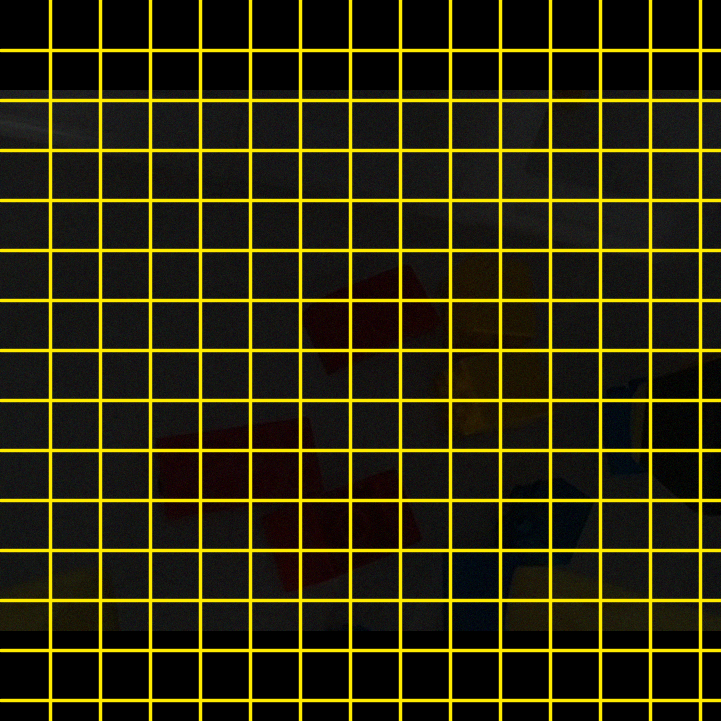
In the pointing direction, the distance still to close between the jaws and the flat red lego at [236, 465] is 0.15 m.
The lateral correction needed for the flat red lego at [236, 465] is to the left.
